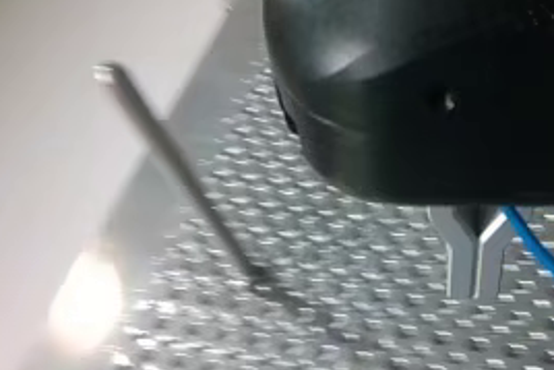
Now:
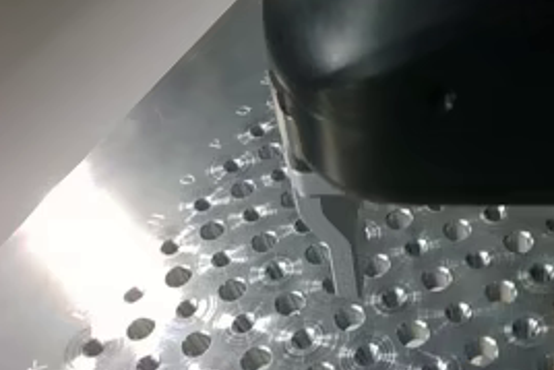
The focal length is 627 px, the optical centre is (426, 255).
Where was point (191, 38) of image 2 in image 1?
[114, 193]
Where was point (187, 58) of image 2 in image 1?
[113, 214]
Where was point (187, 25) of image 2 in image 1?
[110, 181]
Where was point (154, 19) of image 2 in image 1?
[84, 174]
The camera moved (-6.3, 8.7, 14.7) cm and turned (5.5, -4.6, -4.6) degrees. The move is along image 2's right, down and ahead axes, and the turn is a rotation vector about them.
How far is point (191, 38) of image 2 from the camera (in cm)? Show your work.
Same point in image 1: (114, 193)
Lens distortion: small
Corrected for the turn = (114, 193) rotated by (-5.5, 4.6, 4.6) degrees = (180, 233)
Disparity in y = 233 - 38 = 195 px
Pixels from centre = 233 - 255 = -22 px
Depth = (focal length * move down - pixels from centre * move ahead) / disparity = (627 * 8.7 - (-22) * 14.7) / 195 = (5454.9 - (-323.4)) / 195 = 5778.3 / 195 = 29.6 cm
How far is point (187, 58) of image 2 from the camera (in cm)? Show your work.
Same point in image 1: (113, 214)
Lens distortion: small
Corrected for the turn = (113, 214) rotated by (-5.5, 4.6, 4.6) degrees = (176, 253)
Disparity in y = 253 - 58 = 195 px
Pixels from centre = 253 - 255 = -2 px
Depth = (focal length * move down - pixels from centre * move ahead) / disparity = (627 * 8.7 - (-2) * 14.7) / 195 = (5454.9 - (-29.4)) / 195 = 5484.3 / 195 = 28.1 cm
